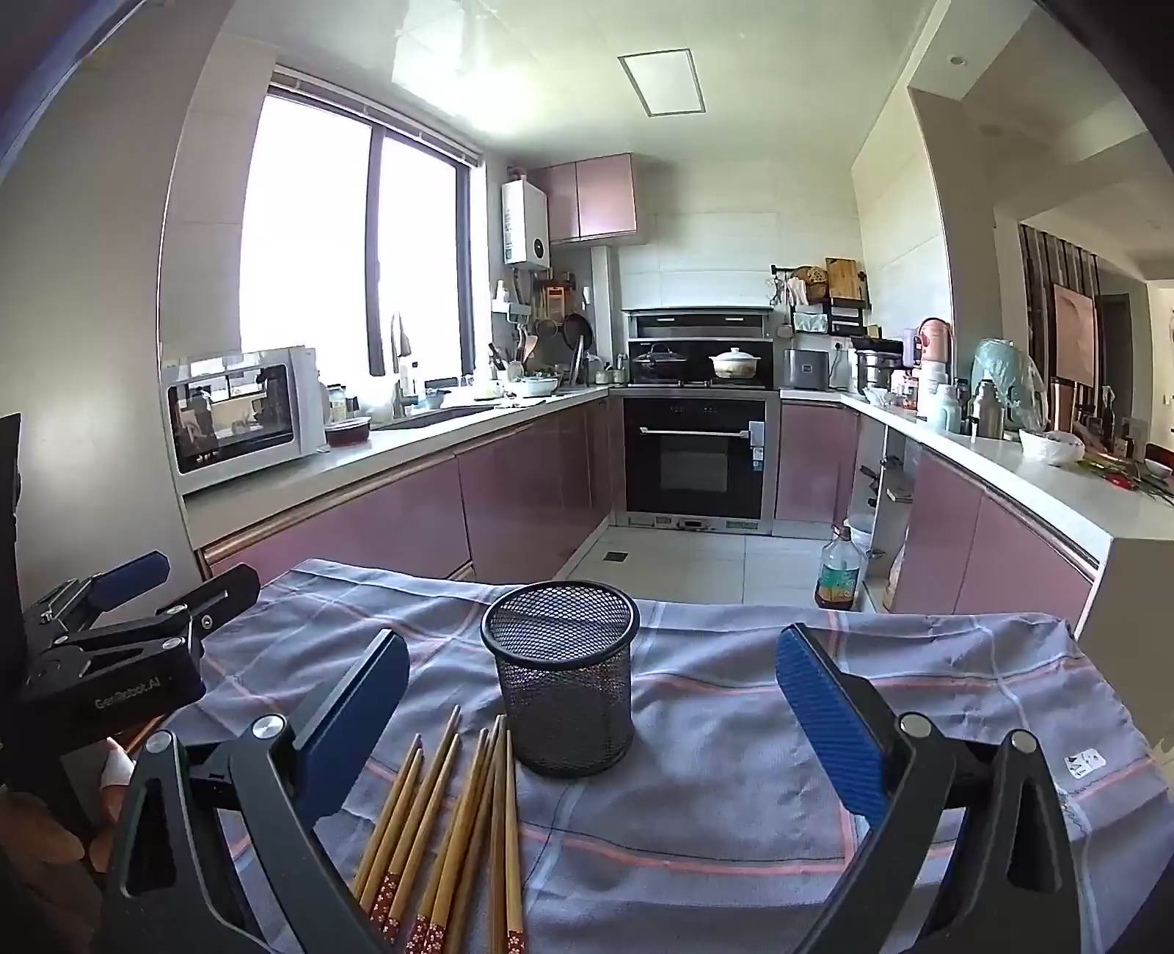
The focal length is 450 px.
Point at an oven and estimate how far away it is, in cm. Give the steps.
Pixel: (698, 452)
Opposite edges: (624, 455), (777, 462)
Span in the image = √((777 − 624)² + (462 − 455)²) = 153 px
True span ≈ 82.5 cm
Distance = focal length × true span / span in the image = 450 × 82.5 / 153 = 242.6 cm
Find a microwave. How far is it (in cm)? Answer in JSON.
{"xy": [246, 412], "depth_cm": 69.9}
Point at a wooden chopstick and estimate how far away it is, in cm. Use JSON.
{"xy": [401, 776], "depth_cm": 23.3}
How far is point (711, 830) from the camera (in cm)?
19.6
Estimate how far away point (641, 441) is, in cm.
240.2
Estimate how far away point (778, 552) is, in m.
2.145
